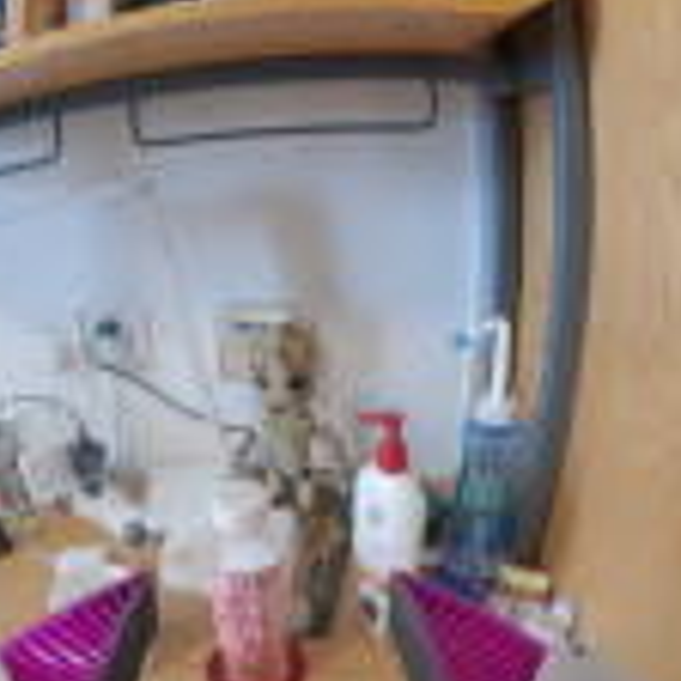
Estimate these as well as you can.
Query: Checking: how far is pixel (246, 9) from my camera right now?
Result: 29.8 centimetres
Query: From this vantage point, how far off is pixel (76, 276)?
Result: 61.2 centimetres
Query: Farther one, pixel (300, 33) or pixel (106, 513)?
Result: pixel (106, 513)
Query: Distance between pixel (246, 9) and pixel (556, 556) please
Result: 53.7 centimetres
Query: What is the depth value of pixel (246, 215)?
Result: 60.3 centimetres
